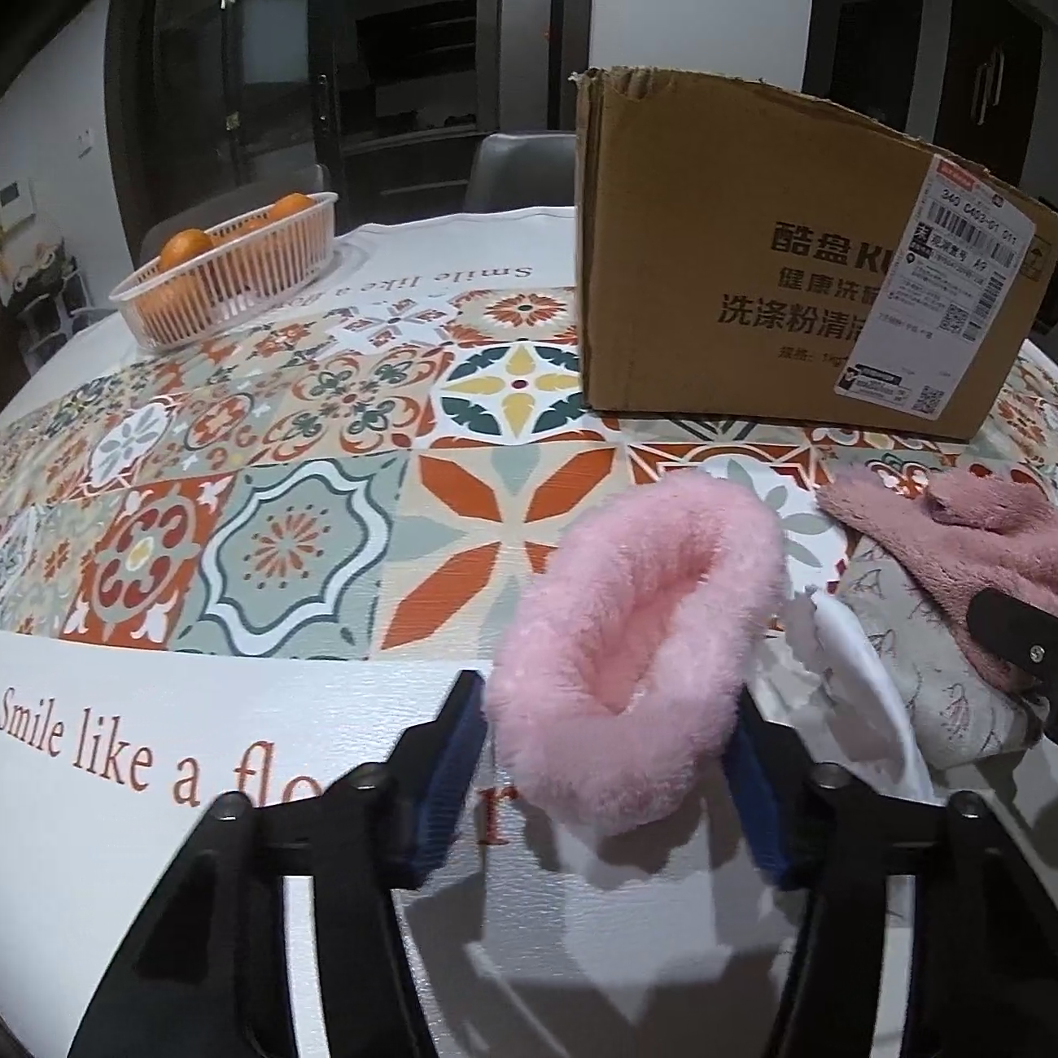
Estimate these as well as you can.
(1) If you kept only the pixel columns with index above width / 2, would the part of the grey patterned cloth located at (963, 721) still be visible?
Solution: yes
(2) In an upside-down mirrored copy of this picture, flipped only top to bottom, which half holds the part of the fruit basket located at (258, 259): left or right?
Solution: left
